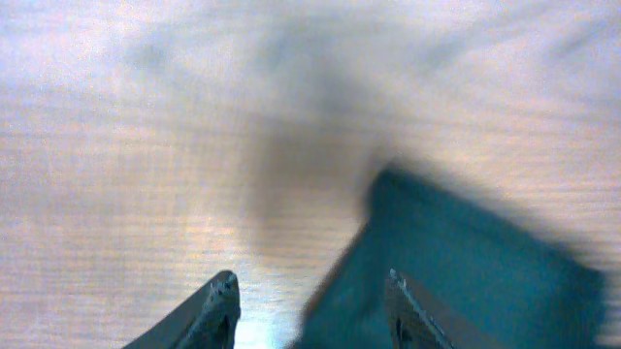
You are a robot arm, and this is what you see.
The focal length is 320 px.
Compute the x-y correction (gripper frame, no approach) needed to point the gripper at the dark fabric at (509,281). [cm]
11.6 centimetres right; 6.4 centimetres down
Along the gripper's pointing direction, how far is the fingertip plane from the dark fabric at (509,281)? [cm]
roughly 6.6 centimetres
